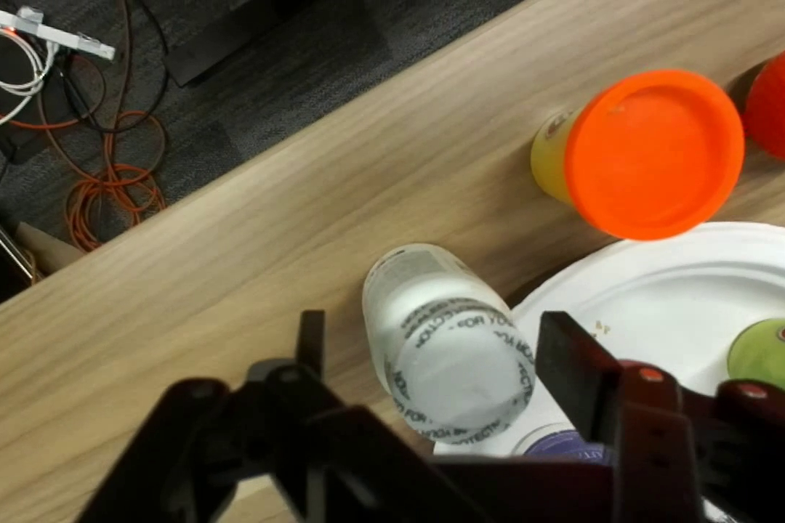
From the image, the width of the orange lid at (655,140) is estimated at 5 centimetres.
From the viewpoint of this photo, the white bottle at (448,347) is 14 centimetres away.
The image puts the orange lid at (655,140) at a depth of 16 centimetres.
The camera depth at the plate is 22 centimetres.
